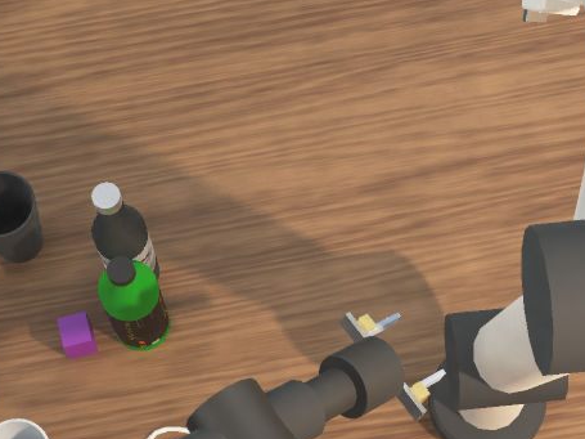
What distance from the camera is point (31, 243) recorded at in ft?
5.332

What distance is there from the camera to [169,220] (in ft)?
5.523

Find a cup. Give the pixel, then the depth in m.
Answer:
(3,214), 1.661 m

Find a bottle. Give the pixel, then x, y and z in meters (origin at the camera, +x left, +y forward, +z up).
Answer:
(120,229), at (0.186, 1.492, -0.011)

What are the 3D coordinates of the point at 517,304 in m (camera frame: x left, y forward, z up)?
(-0.182, 1.119, -0.069)

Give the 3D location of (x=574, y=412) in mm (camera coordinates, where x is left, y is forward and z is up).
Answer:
(-323, 1579, -221)

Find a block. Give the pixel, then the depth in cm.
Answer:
(77, 335), 158.2 cm

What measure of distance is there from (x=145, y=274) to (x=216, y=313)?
16.1 centimetres

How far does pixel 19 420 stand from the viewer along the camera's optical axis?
58.05 inches

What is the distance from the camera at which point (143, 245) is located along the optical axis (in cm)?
153.8

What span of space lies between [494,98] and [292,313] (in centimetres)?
37.9

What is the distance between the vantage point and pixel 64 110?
1.745m

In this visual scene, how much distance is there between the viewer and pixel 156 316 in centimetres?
154.5

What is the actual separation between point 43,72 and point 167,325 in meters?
0.386

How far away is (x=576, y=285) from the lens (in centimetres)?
86.3

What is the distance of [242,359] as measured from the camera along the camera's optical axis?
161.3 centimetres
